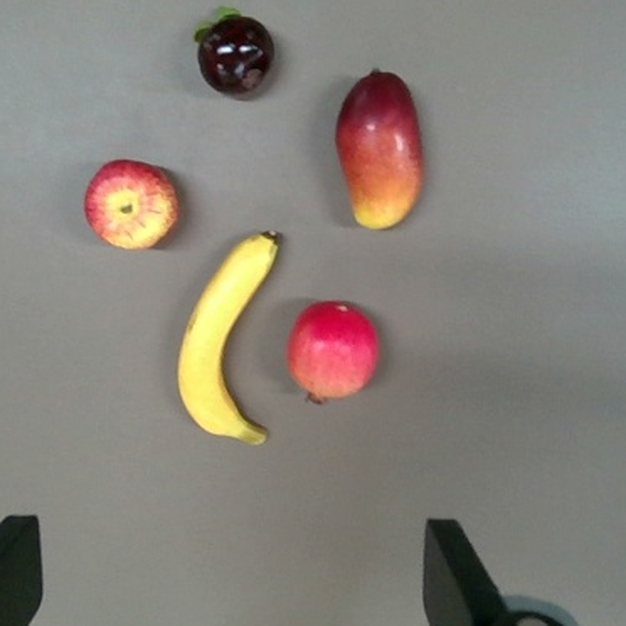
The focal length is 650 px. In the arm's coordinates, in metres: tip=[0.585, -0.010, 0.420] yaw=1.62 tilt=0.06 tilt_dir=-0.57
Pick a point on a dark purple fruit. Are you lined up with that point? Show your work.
Dark purple fruit: at (236, 47)
Spot straight below the gripper: (279, 310)
Error right in the image ≈ -0.028 m
Error up in the image ≈ 0.213 m
Image right, in the arm's axes = (cos(yaw), sin(yaw)) = (cos(1.62), sin(1.62)) = (-0.049, 0.999)
Image up, in the arm's axes = (-sin(yaw), cos(yaw)) = (-0.999, -0.049)
Move = error right * image right + error up * image up = -0.028 * (-0.049, 0.999) + 0.213 * (-0.999, -0.049) = (-0.211, -0.038) m
Goal = tip + move = (0.585, -0.010) + (-0.211, -0.038) = (0.374, -0.048) m
Length of the move = sqrt((-0.211)^2 + (-0.038)^2) = 0.214 m
Lined up (within 0.02 m)? 0.214 >= 0.02, so no
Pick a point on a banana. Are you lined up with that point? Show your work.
Banana: at (228, 291)
Spot straight below the gripper: (279, 310)
Error right in the image ≈ -0.041 m
Error up in the image ≈ 0.021 m
Image right, in the arm's axes = (cos(yaw), sin(yaw)) = (cos(1.62), sin(1.62)) = (-0.049, 0.999)
Image up, in the arm's axes = (-sin(yaw), cos(yaw)) = (-0.999, -0.049)
Move = error right * image right + error up * image up = -0.041 * (-0.049, 0.999) + 0.021 * (-0.999, -0.049) = (-0.019, -0.042) m
Goal = tip + move = (0.585, -0.010) + (-0.019, -0.042) = (0.566, -0.052) m
Length of the move = sqrt((-0.019)^2 + (-0.042)^2) = 0.046 m
Lined up (within 0.02 m)? 0.046 >= 0.02, so no
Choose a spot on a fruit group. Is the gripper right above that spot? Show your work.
Fruit group: at (377, 130)
Spot straight below the gripper: (279, 310)
Error right in the image ≈ 0.079 m
Error up in the image ≈ 0.147 m
Image right, in the arm's axes = (cos(yaw), sin(yaw)) = (cos(1.62), sin(1.62)) = (-0.049, 0.999)
Image up, in the arm's axes = (-sin(yaw), cos(yaw)) = (-0.999, -0.049)
Move = error right * image right + error up * image up = 0.079 * (-0.049, 0.999) + 0.147 * (-0.999, -0.049) = (-0.151, 0.072) m
Goal = tip + move = (0.585, -0.010) + (-0.151, 0.072) = (0.434, 0.062) m
Length of the move = sqrt((-0.151)^2 + 0.072^2) = 0.167 m
Lined up (within 0.02 m)? 0.167 >= 0.02, so no
